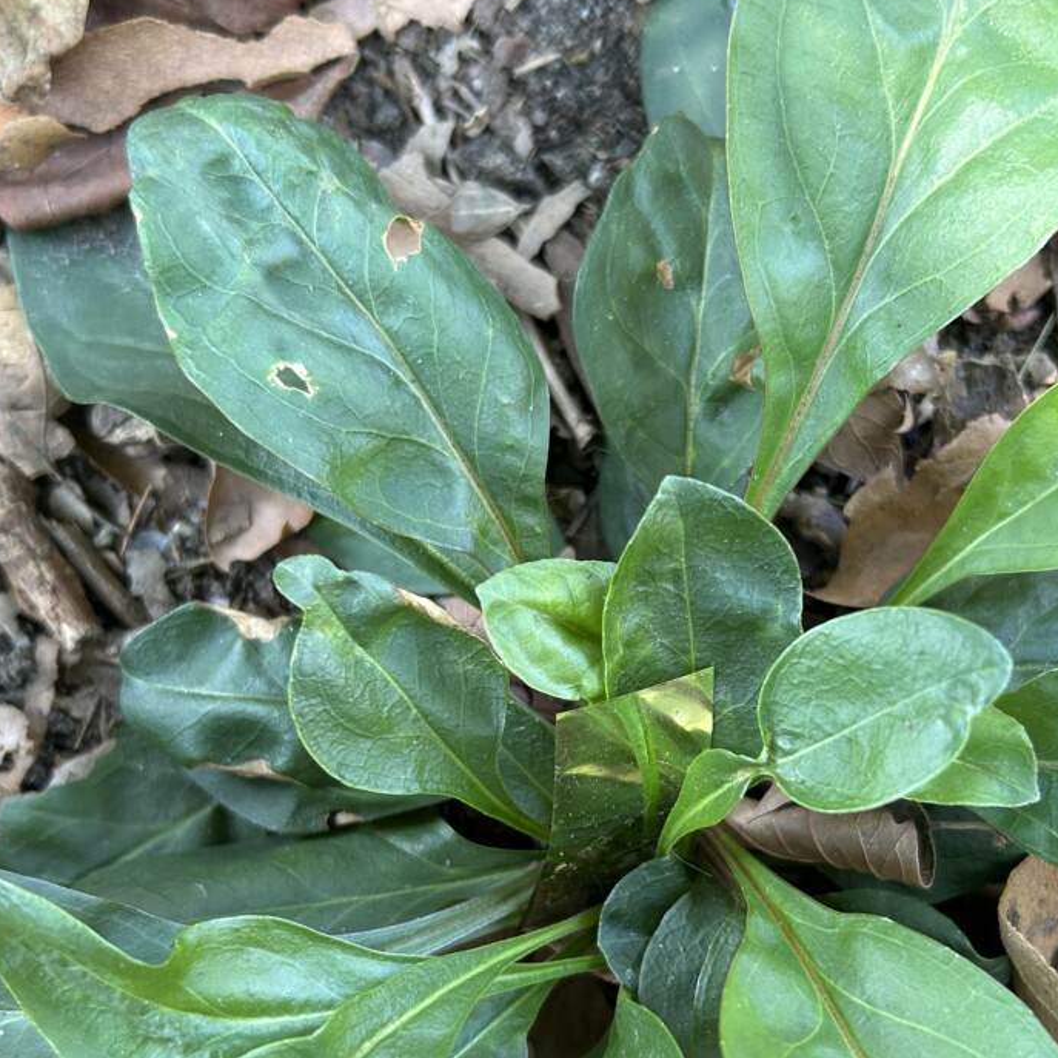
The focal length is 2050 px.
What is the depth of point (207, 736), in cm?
33.2
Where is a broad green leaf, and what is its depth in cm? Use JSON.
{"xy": [344, 328], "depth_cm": 32.2}
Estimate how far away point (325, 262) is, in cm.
32.0
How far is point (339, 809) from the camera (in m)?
0.344
